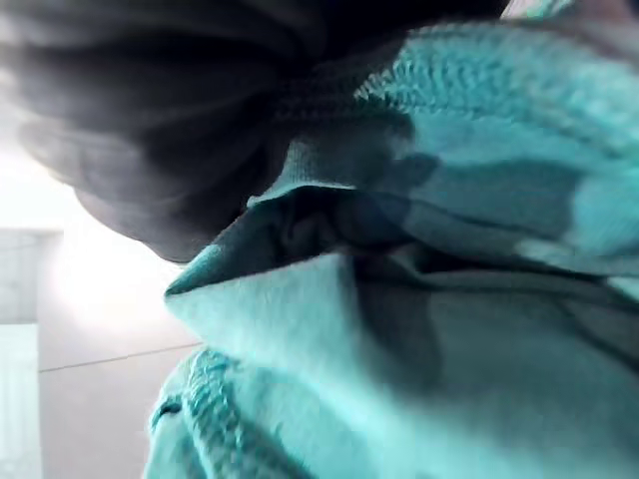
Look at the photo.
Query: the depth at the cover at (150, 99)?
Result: 0.078 meters.
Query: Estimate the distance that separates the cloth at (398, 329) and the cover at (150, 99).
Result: 0.083 meters.
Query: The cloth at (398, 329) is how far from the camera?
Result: 0.062 meters.
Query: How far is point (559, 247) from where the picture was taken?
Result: 0.064 meters.
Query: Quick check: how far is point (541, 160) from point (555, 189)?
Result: 0.007 meters.
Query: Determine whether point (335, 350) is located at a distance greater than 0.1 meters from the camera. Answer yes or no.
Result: No.
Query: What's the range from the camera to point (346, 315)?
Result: 0.062 meters.
